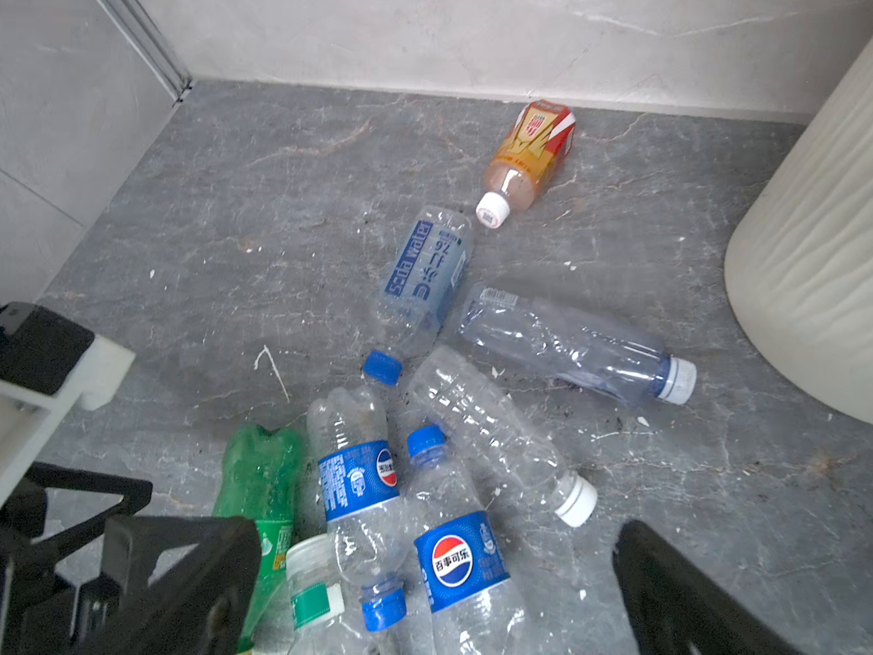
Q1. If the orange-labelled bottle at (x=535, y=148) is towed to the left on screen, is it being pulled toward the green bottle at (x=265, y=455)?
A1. Yes

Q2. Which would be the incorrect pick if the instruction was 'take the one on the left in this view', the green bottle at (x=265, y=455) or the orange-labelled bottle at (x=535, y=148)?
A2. The orange-labelled bottle

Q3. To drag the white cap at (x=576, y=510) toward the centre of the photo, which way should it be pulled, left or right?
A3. Left

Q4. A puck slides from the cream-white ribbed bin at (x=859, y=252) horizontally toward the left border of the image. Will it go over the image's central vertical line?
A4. Yes

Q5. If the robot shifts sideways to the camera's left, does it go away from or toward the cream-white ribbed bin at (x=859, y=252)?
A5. Away from

